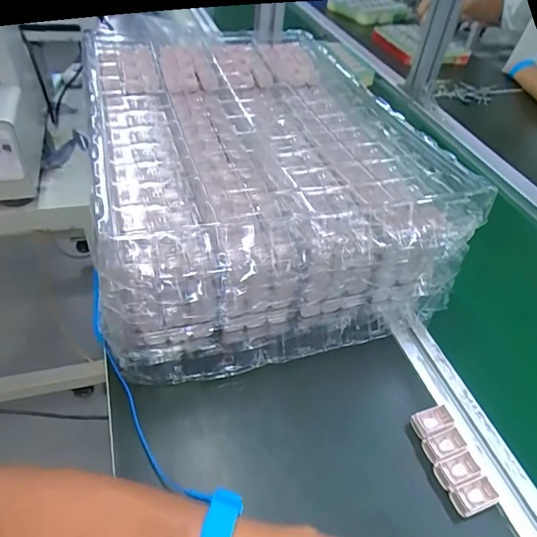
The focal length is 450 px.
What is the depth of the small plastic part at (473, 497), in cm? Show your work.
Edge pixels: (453, 506), (493, 488)
Physical size ~ 3.6 cm
Apparent size = sqrt((493 - 453)**2 + (506 - 488)**2) = 44 px
Depth = focal length * physical size / apparent size = 450 * 3.6 / 44 = 36.8 cm
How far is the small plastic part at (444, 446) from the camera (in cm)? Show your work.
Edge pixels: (425, 453), (461, 436)
Physical size ~ 3.6 cm
Apparent size = sqrt((461 - 425)**2 + (453 - 436)**2) = 40 px
Depth = focal length * physical size / apparent size = 450 * 3.6 / 40 = 40.5 cm
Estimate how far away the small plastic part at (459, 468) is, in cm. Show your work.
Edge pixels: (437, 480), (475, 461)
Physical size ~ 3.5 cm
Apparent size = sqrt((475 - 437)**2 + (480 - 461)**2) = 42 px
Depth = focal length * physical size / apparent size = 450 * 3.5 / 42 = 37.5 cm
